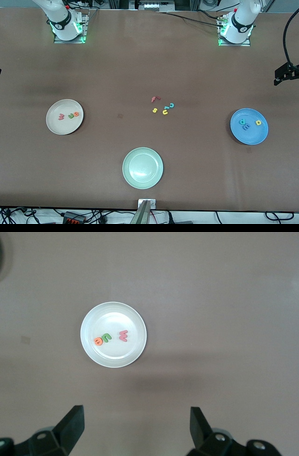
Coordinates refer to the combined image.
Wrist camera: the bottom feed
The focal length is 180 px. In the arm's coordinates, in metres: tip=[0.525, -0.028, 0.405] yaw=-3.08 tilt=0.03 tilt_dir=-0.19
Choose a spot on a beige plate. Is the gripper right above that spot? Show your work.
Beige plate: at (114, 357)
Going straight down, the gripper lands at: (149, 349)
Gap right in the picture ~ -0.111 m
Gap up in the picture ~ -0.022 m
Picture right, in the arm's axes = (cos(yaw), sin(yaw)) = (cos(-3.08), sin(-3.08)) = (-0.998, -0.062)
Picture up, in the arm's axes = (-sin(yaw), cos(yaw)) = (0.062, -0.998)
Move = gap right * picture right + gap up * picture up = -0.111 * (-0.998, -0.062) + (-0.022) * (0.062, -0.998) = (0.109, 0.029) m
New position = tip + move = (0.525, -0.028) + (0.109, 0.029) = (0.634, 0.001) m
Length of the move = sqrt(0.109**2 + 0.029**2) = 0.113 m
Lined up (within 0.02 m)? 0.113 >= 0.02, so no
